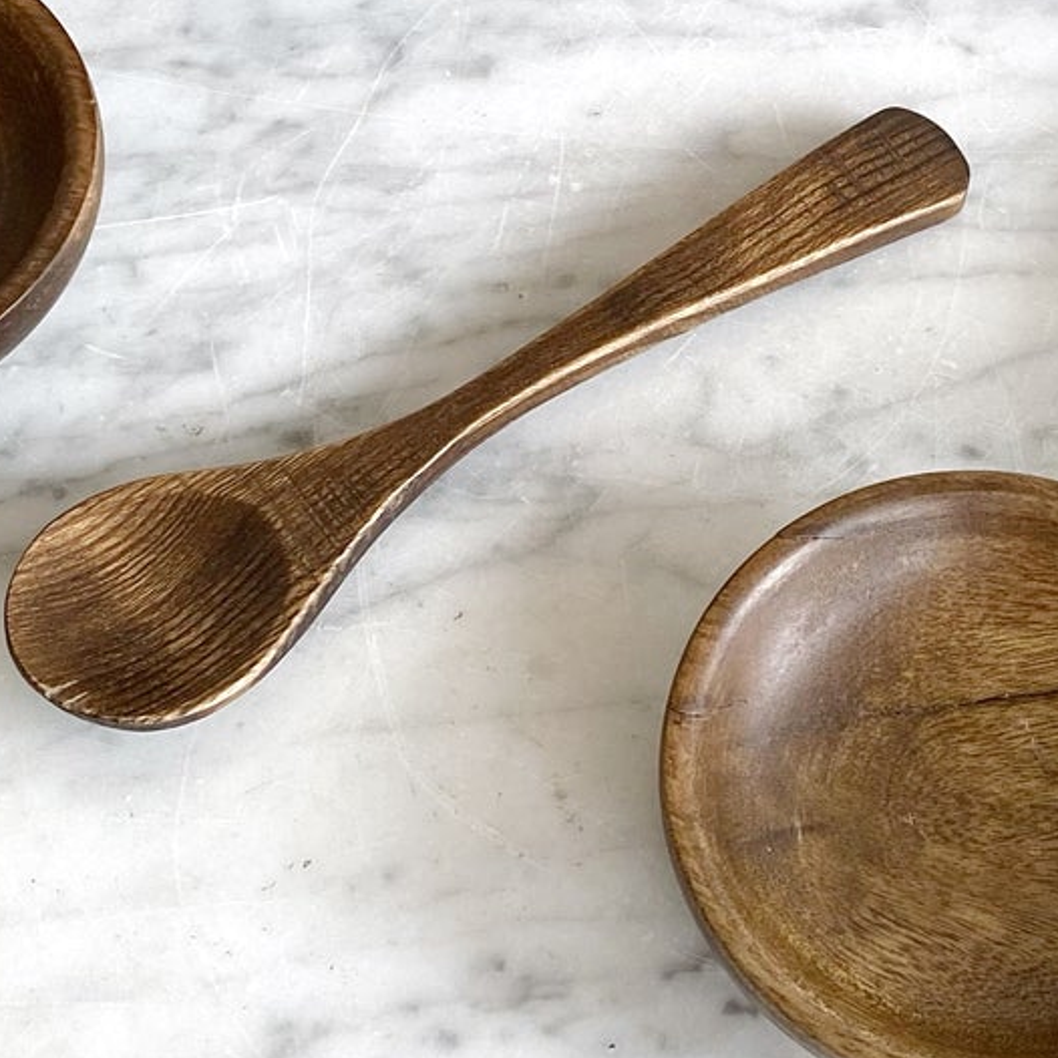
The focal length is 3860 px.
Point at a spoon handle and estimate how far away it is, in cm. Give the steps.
Location: (719, 270)
Endpoints: (381, 431), (950, 141)
Apparent span = sqrt((950 - 381)**2 + (431 - 141)**2) = 639 px
True span ~ 9.3 cm
Distance from the camera = focal length * true span / apparent span = 3860 * 9.3 / 639 = 56.2 cm
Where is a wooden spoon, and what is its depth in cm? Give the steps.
Location: (308, 515)
Endpoints: (29, 672), (946, 141)
Apparent span = sqrt((946 - 29)**2 + (672 - 141)**2) = 1060 px
True span ~ 14.5 cm
Distance from the camera = focal length * true span / apparent span = 3860 * 14.5 / 1060 = 52.8 cm
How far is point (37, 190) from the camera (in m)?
0.55
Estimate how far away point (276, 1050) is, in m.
0.50
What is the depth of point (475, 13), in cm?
60.1
